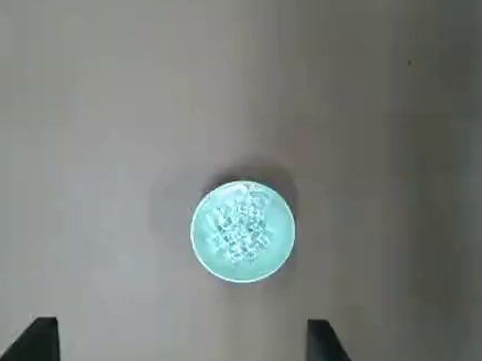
Prompt: quick check: the pale green dish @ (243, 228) left or right of the tool tip
Response: right

Prompt: depth of the pale green dish
[cm]
Response: 59.4

